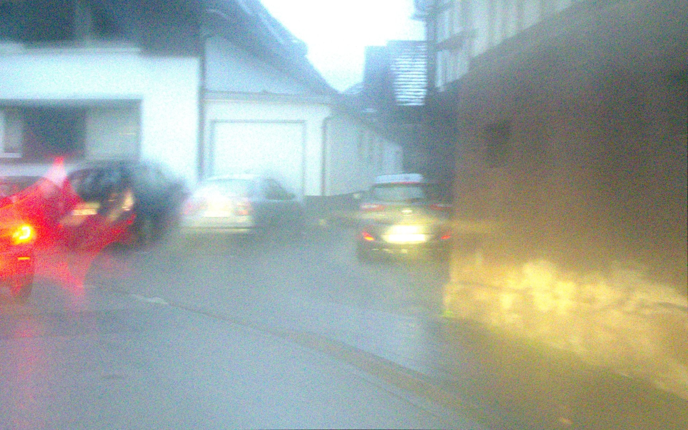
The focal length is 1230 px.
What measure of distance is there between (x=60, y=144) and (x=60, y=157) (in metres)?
0.30

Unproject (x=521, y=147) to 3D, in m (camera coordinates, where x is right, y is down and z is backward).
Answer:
(1.69, -0.59, -11.53)

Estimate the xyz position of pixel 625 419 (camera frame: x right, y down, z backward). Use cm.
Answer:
(172, 126, -747)

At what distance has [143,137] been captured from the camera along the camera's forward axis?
29.3 m

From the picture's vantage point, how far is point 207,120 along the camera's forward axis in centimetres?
2886

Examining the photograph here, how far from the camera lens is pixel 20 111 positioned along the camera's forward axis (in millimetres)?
29978

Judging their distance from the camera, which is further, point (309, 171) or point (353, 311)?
point (309, 171)

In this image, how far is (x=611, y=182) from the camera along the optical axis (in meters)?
9.34

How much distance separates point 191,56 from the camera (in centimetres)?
2892

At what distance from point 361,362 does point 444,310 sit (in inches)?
151

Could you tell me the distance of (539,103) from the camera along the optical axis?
35.5 feet

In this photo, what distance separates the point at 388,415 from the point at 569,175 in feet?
9.90

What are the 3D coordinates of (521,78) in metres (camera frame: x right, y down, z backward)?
(1.67, -1.22, -11.37)

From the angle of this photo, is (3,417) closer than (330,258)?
Yes

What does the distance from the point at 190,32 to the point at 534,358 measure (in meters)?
19.8

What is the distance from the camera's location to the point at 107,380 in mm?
9627

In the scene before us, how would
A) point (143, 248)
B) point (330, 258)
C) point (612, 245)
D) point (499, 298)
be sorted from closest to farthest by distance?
point (612, 245)
point (499, 298)
point (330, 258)
point (143, 248)

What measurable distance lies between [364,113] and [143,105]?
5702 millimetres

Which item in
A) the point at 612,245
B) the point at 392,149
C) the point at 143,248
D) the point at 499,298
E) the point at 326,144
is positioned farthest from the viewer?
the point at 392,149

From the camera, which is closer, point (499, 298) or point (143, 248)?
point (499, 298)

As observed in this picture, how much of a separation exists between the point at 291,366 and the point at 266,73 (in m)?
24.4

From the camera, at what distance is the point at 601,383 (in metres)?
9.19

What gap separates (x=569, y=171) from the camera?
1022 cm
